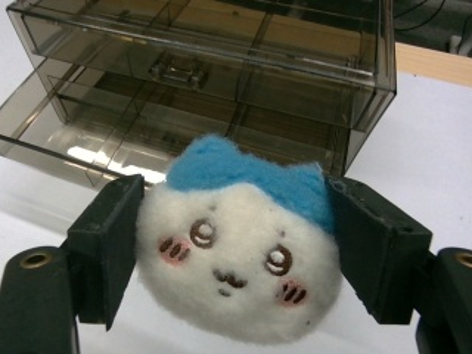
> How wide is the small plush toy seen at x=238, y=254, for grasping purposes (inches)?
2.0 inches
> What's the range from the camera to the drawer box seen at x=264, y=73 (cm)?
17.5 centimeters
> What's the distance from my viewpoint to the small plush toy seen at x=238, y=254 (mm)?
70 millimeters
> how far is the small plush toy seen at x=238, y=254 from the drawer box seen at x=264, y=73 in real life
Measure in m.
0.131 meters
